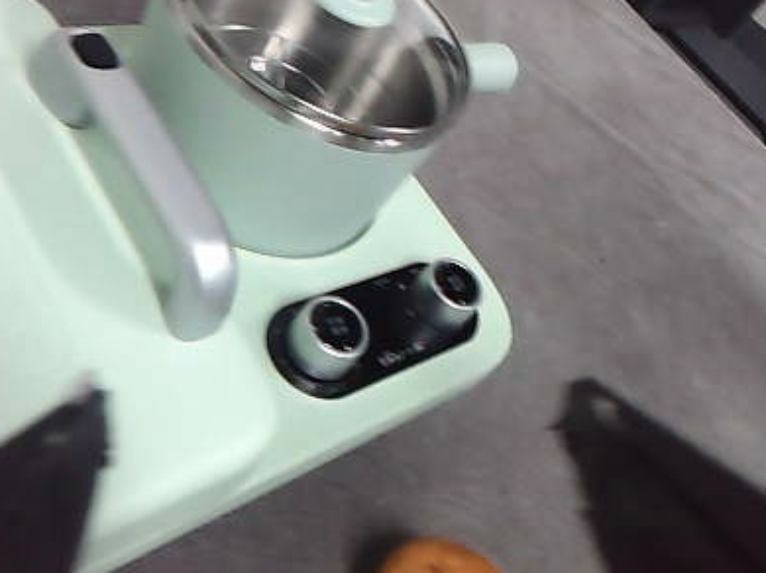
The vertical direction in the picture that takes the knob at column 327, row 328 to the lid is up.
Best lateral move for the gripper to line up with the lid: left.
